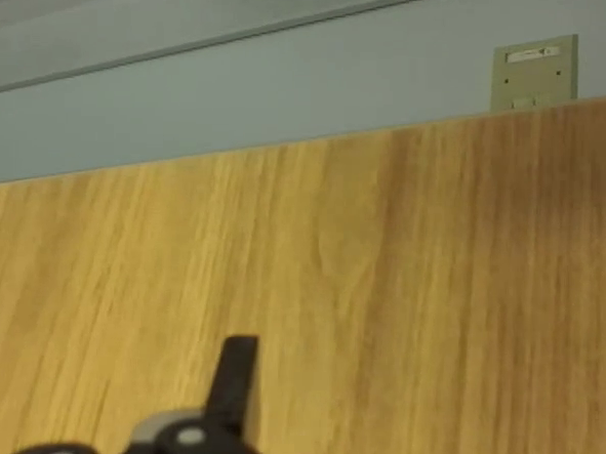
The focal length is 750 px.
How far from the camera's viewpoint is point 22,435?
0.806 feet

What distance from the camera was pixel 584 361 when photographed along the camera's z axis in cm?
17.9

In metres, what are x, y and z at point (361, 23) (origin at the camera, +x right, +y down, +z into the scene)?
(0.060, -0.208, 0.779)

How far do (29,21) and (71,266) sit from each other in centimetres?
90.6

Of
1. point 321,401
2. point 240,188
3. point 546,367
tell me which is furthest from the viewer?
point 240,188

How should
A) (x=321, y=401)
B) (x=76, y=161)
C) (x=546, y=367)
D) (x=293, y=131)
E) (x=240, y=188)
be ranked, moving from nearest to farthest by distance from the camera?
(x=546, y=367) < (x=321, y=401) < (x=240, y=188) < (x=293, y=131) < (x=76, y=161)

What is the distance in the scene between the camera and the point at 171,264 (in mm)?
249

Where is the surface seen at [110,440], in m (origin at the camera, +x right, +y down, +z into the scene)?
(-0.059, 0.066, 0.228)

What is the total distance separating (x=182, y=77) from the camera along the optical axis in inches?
34.53

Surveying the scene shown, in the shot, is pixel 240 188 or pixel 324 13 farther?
pixel 324 13

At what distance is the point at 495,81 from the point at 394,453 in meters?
0.539

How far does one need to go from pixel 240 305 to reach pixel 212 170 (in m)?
0.052

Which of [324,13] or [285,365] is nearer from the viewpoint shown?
[285,365]

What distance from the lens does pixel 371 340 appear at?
206 millimetres

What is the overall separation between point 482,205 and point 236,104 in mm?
635

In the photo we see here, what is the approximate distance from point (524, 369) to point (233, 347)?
0.262 ft

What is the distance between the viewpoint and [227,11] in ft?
2.891

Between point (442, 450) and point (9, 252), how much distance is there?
0.187 metres

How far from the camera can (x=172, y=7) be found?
931mm

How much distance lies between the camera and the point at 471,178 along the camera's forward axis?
214mm

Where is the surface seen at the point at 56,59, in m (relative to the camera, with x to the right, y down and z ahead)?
(-0.324, -0.220, 1.009)

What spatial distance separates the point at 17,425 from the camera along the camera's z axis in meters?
0.249
